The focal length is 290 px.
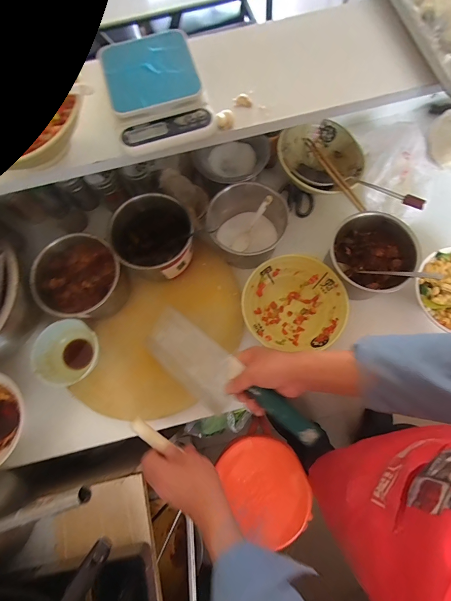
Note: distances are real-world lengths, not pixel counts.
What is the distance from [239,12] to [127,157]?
1.266m

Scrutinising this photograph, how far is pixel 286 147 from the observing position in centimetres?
61.7

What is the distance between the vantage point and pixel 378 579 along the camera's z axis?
0.388 metres

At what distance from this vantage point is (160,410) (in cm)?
52.8

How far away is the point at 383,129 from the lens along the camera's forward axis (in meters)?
0.623

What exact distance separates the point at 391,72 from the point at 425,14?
0.230 ft

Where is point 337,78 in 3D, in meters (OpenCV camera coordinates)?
(0.215, -0.425, 0.549)

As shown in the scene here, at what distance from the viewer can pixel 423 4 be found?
42.3 centimetres

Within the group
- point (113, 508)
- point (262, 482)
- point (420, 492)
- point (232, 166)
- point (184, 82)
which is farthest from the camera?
point (262, 482)

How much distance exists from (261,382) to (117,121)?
0.422m

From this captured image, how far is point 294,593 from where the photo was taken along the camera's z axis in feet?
1.046

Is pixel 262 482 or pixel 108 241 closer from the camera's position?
pixel 108 241

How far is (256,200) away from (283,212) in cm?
7.1

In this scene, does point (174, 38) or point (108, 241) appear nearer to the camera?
point (174, 38)

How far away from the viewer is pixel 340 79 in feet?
1.796

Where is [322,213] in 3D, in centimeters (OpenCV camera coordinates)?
(21.5, -19.3, 63.8)

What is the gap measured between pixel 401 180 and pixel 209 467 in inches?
27.44

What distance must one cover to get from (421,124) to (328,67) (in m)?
0.318

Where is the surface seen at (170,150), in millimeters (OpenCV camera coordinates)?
(-80, -219, 419)

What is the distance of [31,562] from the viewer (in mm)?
490

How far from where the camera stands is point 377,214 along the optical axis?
53.4 cm

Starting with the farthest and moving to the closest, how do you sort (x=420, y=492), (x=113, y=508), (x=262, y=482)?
1. (x=262, y=482)
2. (x=113, y=508)
3. (x=420, y=492)
